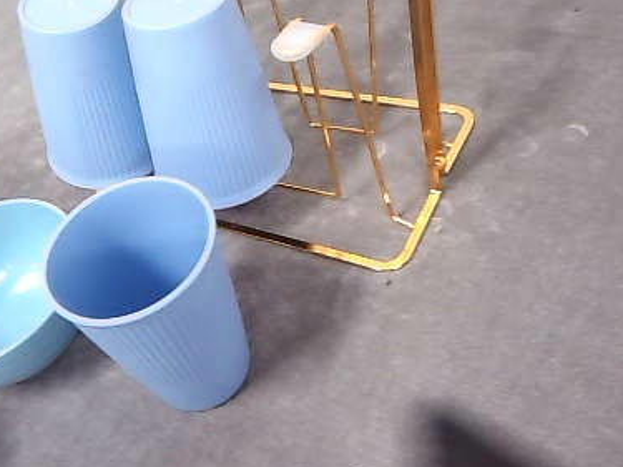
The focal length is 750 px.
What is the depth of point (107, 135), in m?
0.434
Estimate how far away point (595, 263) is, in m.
0.371
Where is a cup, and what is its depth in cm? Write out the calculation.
Position in the image: (135, 265)
Opposite edges: (113, 186), (172, 405)
Span in the image = √((172 − 113)² + (405 − 186)²) = 227 px
Real span ≈ 11.4 cm
Distance = focal length × real span ÷ span in the image = 750 × 11.4 ÷ 227 = 37.7 cm
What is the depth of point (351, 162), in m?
0.465
